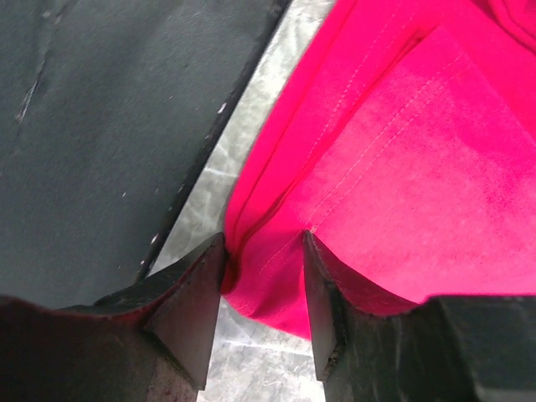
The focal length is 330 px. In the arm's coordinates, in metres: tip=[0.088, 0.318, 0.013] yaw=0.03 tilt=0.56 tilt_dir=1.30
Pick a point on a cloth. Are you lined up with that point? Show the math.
Cloth: at (395, 150)
Going straight down, the gripper lands at: (262, 240)
Error right in the image ~ 0.062 m
Error up in the image ~ 0.038 m
Image right, in the arm's axes = (cos(yaw), sin(yaw)) = (cos(0.03), sin(0.03)) = (1.000, 0.030)
Image up, in the arm's axes = (-sin(yaw), cos(yaw)) = (-0.030, 1.000)
Move = error right * image right + error up * image up = 0.062 * (1.000, 0.030) + 0.038 * (-0.030, 1.000) = (0.061, 0.040) m
Target = tip + move = (0.088, 0.318) + (0.061, 0.040) = (0.149, 0.358) m
Length of the move = sqrt(0.061**2 + 0.040**2) = 0.073 m
Lined up (within 0.02 m)? 0.073 >= 0.02, so no
